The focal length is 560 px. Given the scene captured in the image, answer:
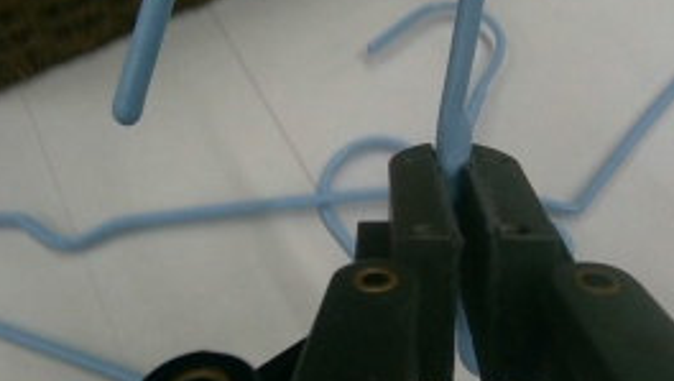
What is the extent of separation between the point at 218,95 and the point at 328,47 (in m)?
0.055

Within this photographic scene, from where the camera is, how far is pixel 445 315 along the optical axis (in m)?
0.075

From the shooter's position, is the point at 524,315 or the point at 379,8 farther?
the point at 379,8

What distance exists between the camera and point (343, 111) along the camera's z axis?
246mm

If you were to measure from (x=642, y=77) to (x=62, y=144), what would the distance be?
260 mm

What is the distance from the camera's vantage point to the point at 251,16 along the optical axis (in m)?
0.271

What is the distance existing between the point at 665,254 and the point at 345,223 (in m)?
0.128

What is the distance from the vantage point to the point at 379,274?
7.2 centimetres

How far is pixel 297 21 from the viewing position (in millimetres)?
268

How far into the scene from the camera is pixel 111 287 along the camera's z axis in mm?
221

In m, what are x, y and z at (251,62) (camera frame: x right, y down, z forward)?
(-0.039, -0.059, 0.260)

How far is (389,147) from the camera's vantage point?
0.780 ft

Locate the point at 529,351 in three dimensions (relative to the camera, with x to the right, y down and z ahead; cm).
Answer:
(2.7, 2.2, 7.5)

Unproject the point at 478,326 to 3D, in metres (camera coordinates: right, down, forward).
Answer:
(0.021, 0.020, 0.079)

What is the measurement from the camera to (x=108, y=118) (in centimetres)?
25.2

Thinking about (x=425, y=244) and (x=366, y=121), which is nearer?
(x=425, y=244)

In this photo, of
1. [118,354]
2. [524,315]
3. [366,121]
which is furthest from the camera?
[366,121]

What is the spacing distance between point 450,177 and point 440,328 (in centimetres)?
2.8

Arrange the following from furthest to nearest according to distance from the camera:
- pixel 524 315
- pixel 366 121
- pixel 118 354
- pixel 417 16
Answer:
pixel 417 16
pixel 366 121
pixel 118 354
pixel 524 315

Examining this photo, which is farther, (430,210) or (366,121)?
(366,121)

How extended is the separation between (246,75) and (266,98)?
0.64 inches

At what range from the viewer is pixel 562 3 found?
262 mm

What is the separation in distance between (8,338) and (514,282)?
20.4cm
